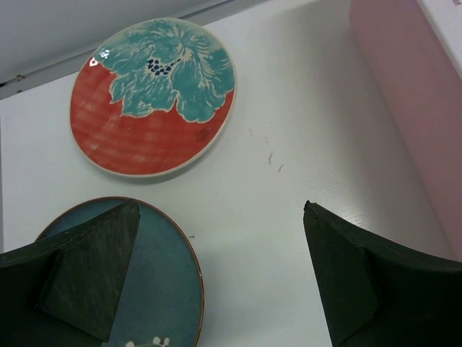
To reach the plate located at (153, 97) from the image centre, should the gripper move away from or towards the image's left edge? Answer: towards
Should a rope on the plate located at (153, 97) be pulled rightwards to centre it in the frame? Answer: yes
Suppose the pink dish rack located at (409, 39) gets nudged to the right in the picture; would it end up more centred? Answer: no
